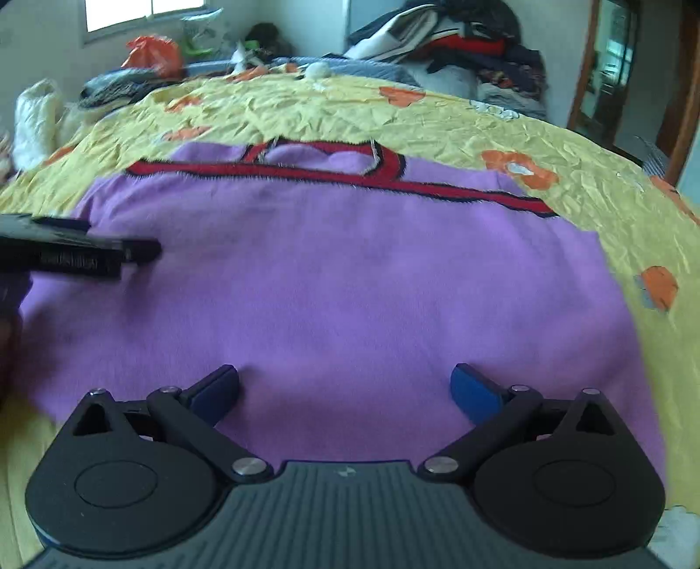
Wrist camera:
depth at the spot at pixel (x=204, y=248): 8.0 in
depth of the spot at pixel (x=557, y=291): 7.1 in
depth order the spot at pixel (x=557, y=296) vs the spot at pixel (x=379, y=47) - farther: the spot at pixel (x=379, y=47)
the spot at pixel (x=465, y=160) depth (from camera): 12.7 in
